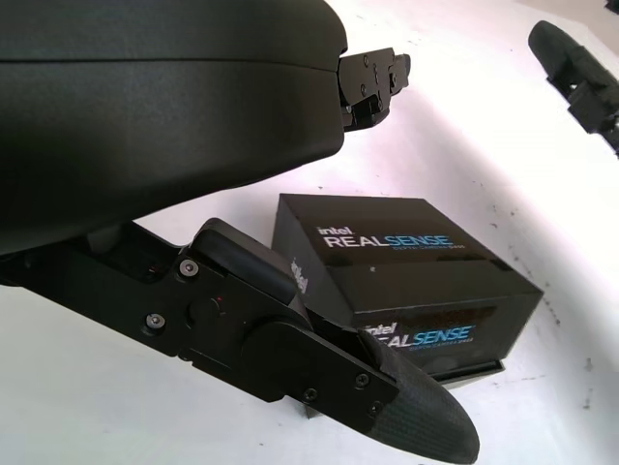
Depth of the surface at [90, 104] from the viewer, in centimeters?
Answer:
4.7 cm
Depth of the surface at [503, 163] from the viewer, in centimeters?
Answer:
36.7 cm
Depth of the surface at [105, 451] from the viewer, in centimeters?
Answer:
14.9 cm
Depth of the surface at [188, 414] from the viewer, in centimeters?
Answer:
16.6 cm
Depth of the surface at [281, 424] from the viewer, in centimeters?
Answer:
17.5 cm
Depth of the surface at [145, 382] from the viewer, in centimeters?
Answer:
16.7 cm
